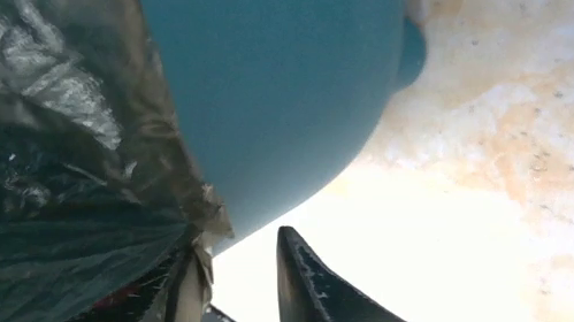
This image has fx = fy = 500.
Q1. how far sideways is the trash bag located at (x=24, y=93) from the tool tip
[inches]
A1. Approximately 1.9 in to the left.

